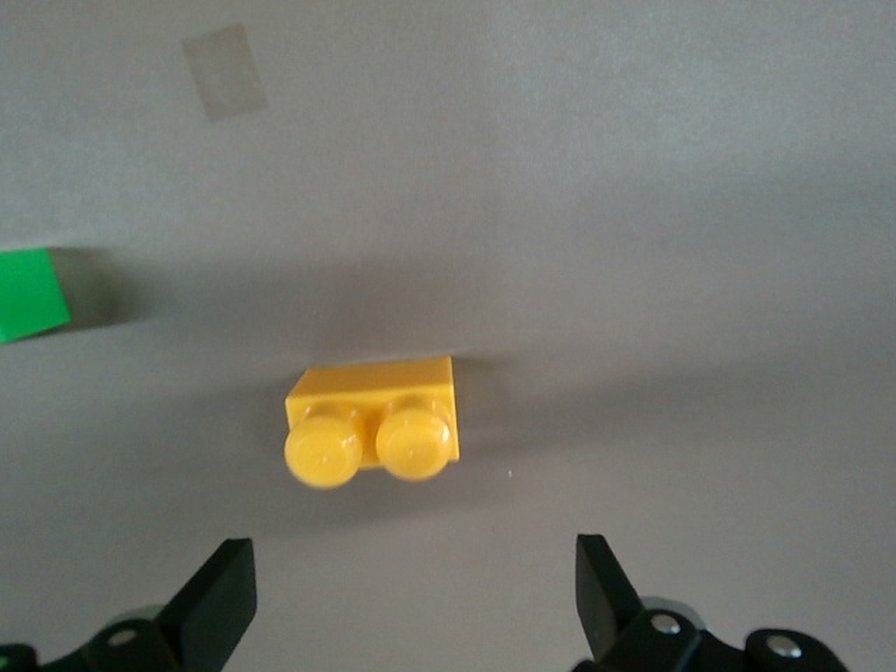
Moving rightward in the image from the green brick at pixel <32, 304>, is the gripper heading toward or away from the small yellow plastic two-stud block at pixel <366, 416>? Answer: toward
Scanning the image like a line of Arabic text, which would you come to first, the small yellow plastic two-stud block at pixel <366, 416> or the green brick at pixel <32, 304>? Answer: the small yellow plastic two-stud block
